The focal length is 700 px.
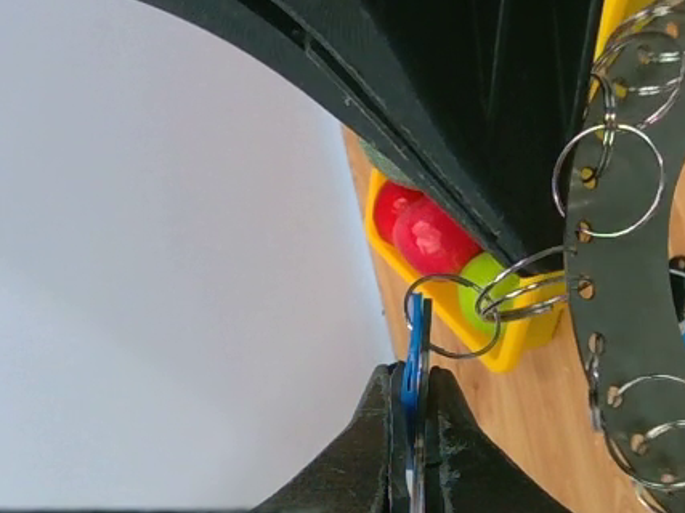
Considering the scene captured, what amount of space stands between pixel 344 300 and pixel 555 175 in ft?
2.380

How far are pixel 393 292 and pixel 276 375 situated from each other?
167 mm

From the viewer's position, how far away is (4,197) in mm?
746

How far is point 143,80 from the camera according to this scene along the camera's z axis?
0.829 m

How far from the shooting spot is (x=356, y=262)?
0.874 meters

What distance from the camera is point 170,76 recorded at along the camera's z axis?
0.842m

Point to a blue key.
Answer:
[417, 340]

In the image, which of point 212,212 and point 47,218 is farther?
point 212,212

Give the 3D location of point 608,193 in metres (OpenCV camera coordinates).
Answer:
(0.055, -0.013, 0.138)

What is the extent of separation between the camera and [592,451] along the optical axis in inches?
21.45

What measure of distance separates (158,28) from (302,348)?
0.408 metres

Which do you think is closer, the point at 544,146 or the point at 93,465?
the point at 544,146

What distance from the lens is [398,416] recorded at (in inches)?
4.41

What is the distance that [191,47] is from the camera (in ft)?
2.810

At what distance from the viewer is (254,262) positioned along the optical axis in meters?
0.826

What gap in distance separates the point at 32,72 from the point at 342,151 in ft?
1.153

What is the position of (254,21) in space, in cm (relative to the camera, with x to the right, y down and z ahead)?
(-1.5, -4.1, 12.5)

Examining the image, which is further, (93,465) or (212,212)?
(212,212)
